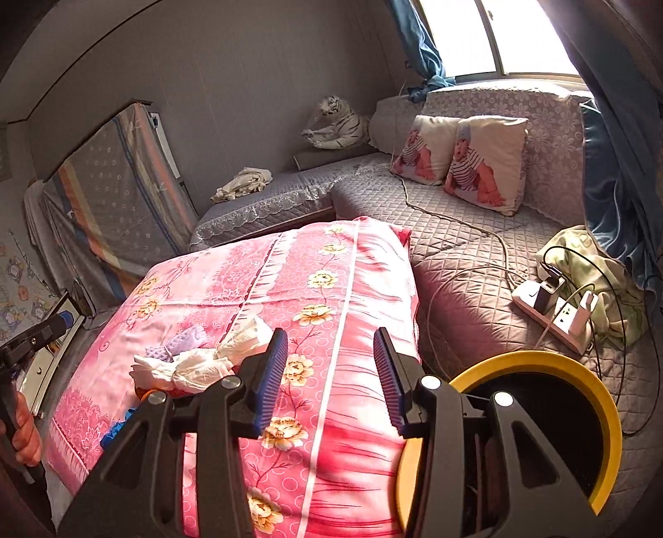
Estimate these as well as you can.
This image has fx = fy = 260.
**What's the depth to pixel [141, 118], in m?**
1.344

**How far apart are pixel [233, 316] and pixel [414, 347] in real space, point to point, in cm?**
29.3

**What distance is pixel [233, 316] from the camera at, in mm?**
404

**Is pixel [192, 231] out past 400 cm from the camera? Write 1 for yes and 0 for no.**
0

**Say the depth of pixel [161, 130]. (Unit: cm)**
173.0

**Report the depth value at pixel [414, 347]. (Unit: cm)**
34.3

